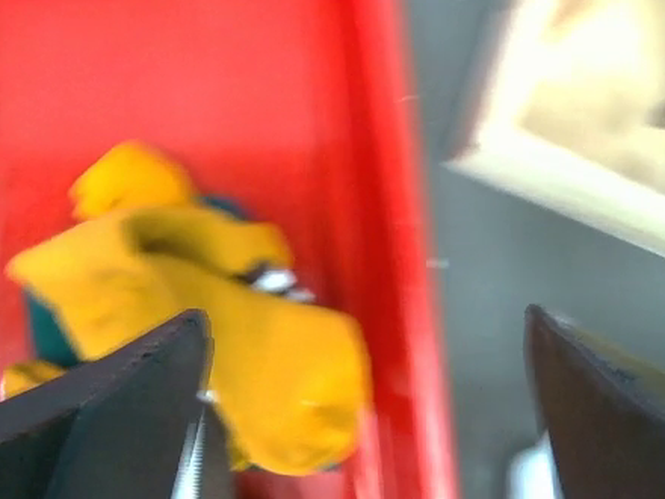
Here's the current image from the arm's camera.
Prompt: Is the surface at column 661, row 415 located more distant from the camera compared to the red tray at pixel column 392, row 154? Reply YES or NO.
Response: NO

